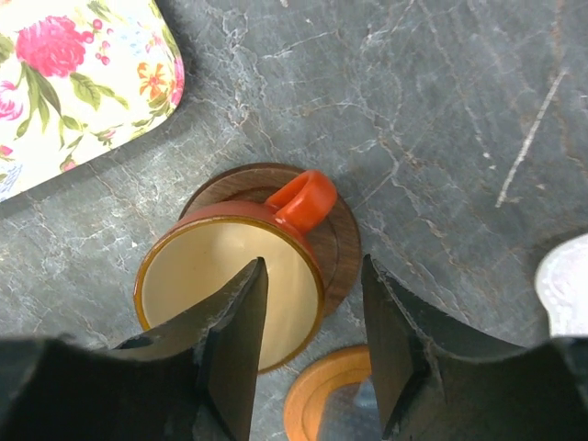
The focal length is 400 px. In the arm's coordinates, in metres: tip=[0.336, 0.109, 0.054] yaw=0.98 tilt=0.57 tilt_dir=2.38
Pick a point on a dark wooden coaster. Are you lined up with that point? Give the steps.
Dark wooden coaster: at (248, 183)
Going straight down, the gripper lands at: (314, 266)
Error right in the image ~ -0.025 m
Error up in the image ~ 0.023 m
Image right, in the arm's axes = (cos(yaw), sin(yaw)) = (cos(0.98), sin(0.98)) = (0.557, 0.830)
Image up, in the arm's axes = (-sin(yaw), cos(yaw)) = (-0.830, 0.557)
Move = error right * image right + error up * image up = -0.025 * (0.557, 0.830) + 0.023 * (-0.830, 0.557) = (-0.033, -0.008) m
Target = tip + move = (0.336, 0.109) + (-0.033, -0.008) = (0.303, 0.101) m
Length of the move = sqrt((-0.033)**2 + (-0.008)**2) = 0.034 m
Lined up (within 0.02 m)? 0.034 >= 0.02, so no
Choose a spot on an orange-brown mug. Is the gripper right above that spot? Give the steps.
Orange-brown mug: at (235, 231)
Going straight down, the gripper lands at: (314, 266)
Error right in the image ~ -0.028 m
Error up in the image ~ 0.016 m
Image right, in the arm's axes = (cos(yaw), sin(yaw)) = (cos(0.98), sin(0.98)) = (0.557, 0.830)
Image up, in the arm's axes = (-sin(yaw), cos(yaw)) = (-0.830, 0.557)
Move = error right * image right + error up * image up = -0.028 * (0.557, 0.830) + 0.016 * (-0.830, 0.557) = (-0.029, -0.014) m
Target = tip + move = (0.336, 0.109) + (-0.029, -0.014) = (0.307, 0.095) m
Length of the move = sqrt((-0.029)**2 + (-0.014)**2) = 0.032 m
Lined up (within 0.02 m)? 0.032 >= 0.02, so no
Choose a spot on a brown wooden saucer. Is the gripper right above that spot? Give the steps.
Brown wooden saucer: at (341, 369)
Going straight down, the gripper lands at: (314, 266)
Error right in the image ~ 0.019 m
Error up in the image ~ -0.084 m
Image right, in the arm's axes = (cos(yaw), sin(yaw)) = (cos(0.98), sin(0.98)) = (0.557, 0.830)
Image up, in the arm's axes = (-sin(yaw), cos(yaw)) = (-0.830, 0.557)
Move = error right * image right + error up * image up = 0.019 * (0.557, 0.830) + (-0.084) * (-0.830, 0.557) = (0.080, -0.031) m
Target = tip + move = (0.336, 0.109) + (0.080, -0.031) = (0.416, 0.078) m
Length of the move = sqrt(0.080**2 + (-0.031)**2) = 0.086 m
Lined up (within 0.02 m)? 0.086 >= 0.02, so no
